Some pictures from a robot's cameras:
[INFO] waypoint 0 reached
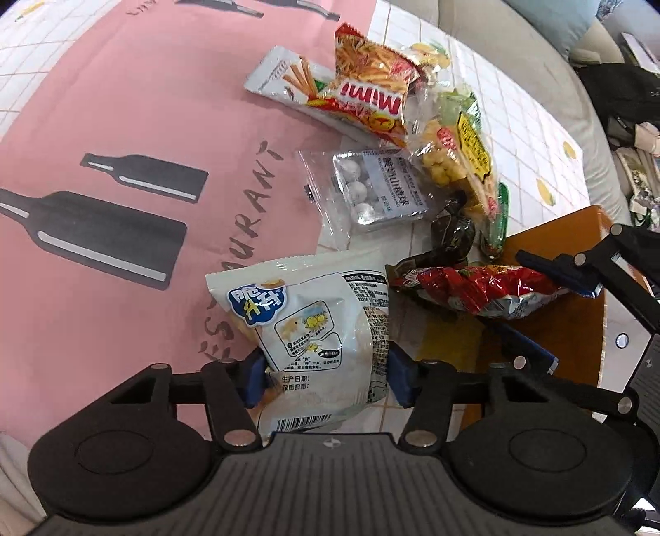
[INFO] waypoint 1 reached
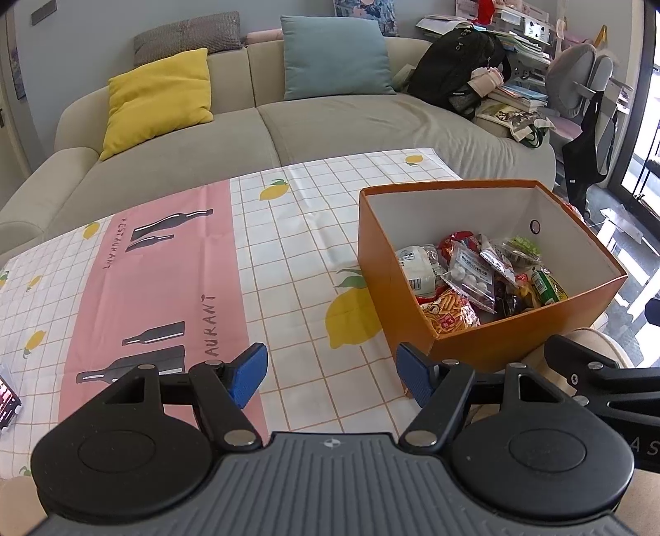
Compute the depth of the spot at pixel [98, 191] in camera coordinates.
About 0.662 m.
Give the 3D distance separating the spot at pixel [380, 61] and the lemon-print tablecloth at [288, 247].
About 1.055 m.
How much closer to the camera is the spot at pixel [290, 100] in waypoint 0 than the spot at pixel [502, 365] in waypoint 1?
0.076 m.
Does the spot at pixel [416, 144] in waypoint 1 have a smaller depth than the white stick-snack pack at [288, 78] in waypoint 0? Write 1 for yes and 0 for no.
0
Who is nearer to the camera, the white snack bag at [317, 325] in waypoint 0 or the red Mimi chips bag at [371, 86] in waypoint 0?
The white snack bag.
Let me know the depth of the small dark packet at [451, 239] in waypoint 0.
About 0.197 m.
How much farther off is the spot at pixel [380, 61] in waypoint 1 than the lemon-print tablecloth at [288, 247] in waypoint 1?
About 0.579 m.
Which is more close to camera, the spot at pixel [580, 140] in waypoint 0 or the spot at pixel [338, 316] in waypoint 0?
The spot at pixel [338, 316] in waypoint 0.
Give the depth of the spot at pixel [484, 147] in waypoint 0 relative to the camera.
About 0.237 m.
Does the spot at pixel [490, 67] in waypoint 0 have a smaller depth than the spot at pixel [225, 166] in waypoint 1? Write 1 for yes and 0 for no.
1
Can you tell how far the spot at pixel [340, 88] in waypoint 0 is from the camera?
About 0.176 m.
